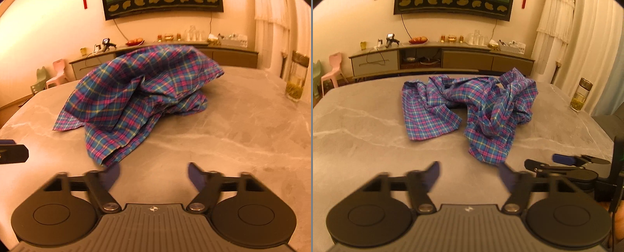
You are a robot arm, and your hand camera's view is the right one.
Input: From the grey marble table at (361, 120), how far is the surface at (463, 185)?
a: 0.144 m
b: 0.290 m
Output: b
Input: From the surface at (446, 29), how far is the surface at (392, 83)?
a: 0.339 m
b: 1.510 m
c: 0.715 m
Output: b
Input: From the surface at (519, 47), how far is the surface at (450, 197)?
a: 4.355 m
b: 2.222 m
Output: b
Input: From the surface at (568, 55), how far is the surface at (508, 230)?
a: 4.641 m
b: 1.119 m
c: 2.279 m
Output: c
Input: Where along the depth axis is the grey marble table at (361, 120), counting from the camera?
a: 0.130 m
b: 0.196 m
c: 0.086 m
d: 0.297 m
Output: d
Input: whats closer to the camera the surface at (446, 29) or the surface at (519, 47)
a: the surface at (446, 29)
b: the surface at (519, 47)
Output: a
